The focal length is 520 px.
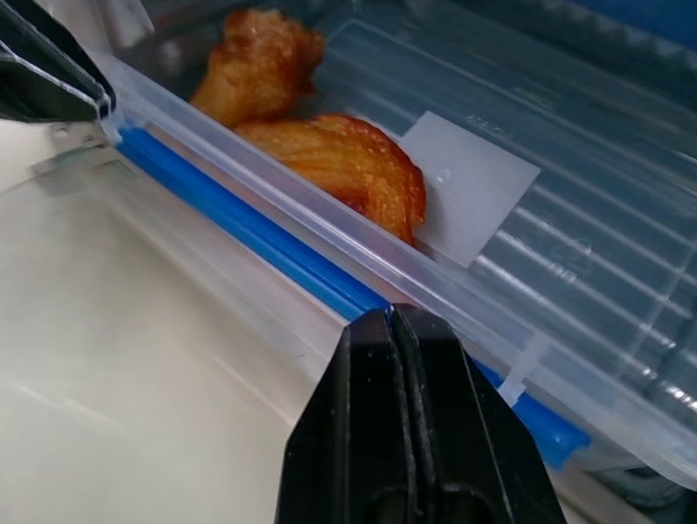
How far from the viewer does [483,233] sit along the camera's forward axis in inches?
7.61

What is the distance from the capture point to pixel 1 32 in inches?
4.62

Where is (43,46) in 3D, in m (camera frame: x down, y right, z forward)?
(-0.049, -0.070, 0.120)

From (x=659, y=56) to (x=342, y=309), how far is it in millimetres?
195

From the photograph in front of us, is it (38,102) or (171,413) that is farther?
(171,413)

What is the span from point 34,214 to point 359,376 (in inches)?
9.15

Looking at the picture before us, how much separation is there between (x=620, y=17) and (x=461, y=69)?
0.069 metres

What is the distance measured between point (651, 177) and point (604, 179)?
0.82 inches

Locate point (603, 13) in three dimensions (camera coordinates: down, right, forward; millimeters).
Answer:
(-106, 108, 218)

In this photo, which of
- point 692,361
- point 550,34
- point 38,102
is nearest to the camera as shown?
point 38,102

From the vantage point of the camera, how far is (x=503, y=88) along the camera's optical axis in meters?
0.239

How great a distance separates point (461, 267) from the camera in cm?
18.4

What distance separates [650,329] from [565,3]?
14.5 centimetres

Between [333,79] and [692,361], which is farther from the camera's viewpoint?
[333,79]

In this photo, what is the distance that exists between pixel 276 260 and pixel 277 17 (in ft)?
0.388

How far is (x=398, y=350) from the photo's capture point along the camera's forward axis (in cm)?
7.6

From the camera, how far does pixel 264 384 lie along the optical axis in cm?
19.7

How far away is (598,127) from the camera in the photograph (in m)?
0.226

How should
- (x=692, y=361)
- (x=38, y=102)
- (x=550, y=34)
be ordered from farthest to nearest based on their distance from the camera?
(x=550, y=34)
(x=692, y=361)
(x=38, y=102)

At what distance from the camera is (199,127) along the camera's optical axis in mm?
148

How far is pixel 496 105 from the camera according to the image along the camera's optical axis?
0.233m

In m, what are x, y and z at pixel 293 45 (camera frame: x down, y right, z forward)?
(-0.081, -0.021, 0.196)

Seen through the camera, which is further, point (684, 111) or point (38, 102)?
point (684, 111)
